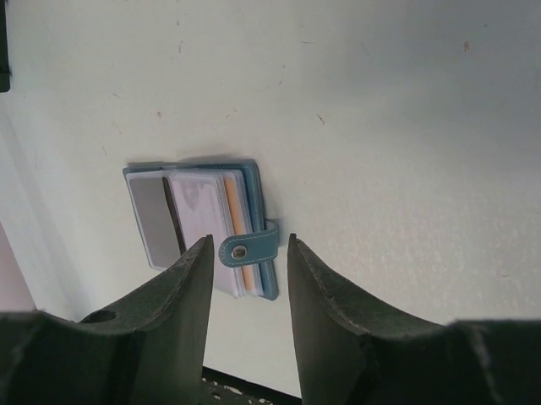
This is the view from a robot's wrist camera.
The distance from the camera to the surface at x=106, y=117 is 33 centimetres.
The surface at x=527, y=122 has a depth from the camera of 15 centimetres.
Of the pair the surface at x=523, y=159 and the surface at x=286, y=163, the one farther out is the surface at x=286, y=163.
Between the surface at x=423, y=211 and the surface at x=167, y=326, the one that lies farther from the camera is the surface at x=423, y=211.
